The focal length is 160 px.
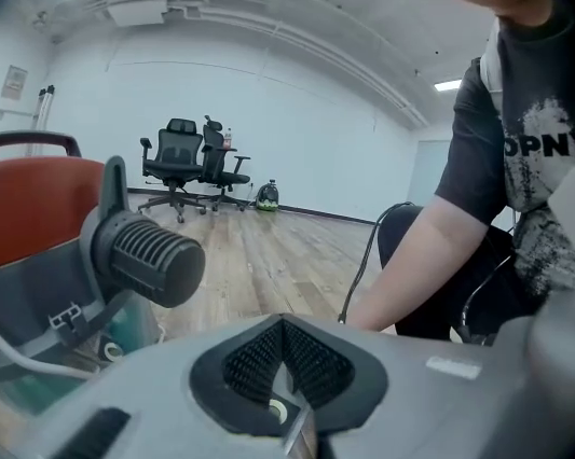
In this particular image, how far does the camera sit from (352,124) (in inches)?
109.30

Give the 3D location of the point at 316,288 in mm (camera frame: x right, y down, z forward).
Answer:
(143, 285, 760)

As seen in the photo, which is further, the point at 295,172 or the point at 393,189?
the point at 393,189

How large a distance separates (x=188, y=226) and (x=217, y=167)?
0.918 m

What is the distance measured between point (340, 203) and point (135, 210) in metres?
3.251

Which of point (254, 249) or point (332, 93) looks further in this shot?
point (332, 93)

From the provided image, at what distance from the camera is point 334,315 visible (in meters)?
0.596

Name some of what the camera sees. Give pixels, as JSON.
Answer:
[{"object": "inlet", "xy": [148, 261]}]

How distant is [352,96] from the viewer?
260.0cm

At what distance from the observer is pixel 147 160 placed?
0.996 metres

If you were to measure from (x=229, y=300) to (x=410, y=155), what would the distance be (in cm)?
487.8

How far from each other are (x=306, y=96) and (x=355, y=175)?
5.723ft

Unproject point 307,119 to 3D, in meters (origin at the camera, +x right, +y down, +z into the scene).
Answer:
(0.363, -1.879, 2.479)

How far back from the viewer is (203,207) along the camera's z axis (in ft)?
5.095

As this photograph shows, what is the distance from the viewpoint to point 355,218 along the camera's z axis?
136.68 inches

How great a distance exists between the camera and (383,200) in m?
3.620

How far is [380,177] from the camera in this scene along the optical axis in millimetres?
3371
